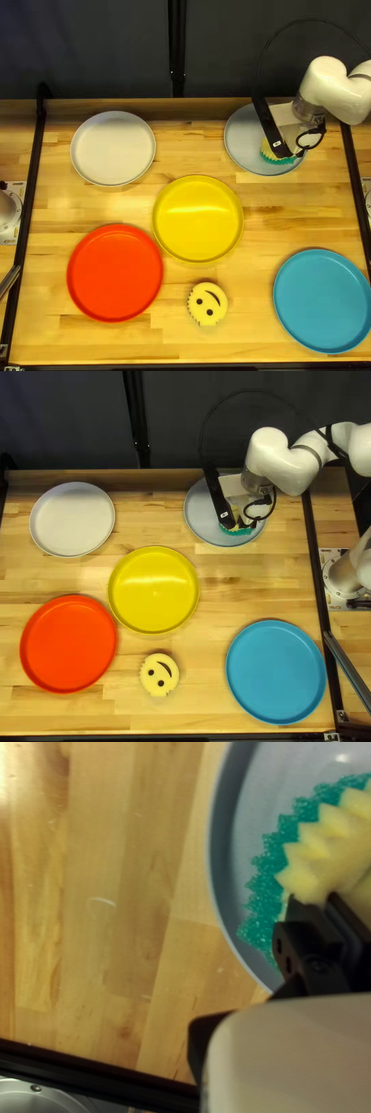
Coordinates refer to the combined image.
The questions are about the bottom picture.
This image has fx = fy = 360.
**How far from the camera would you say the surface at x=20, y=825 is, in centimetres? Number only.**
21.7

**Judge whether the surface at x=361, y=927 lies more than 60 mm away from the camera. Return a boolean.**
true

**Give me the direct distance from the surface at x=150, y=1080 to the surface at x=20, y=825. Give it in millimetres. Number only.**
221

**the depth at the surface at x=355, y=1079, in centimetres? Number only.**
6.4

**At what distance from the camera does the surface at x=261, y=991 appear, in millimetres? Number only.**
261

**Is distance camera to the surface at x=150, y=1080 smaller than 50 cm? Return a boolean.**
true

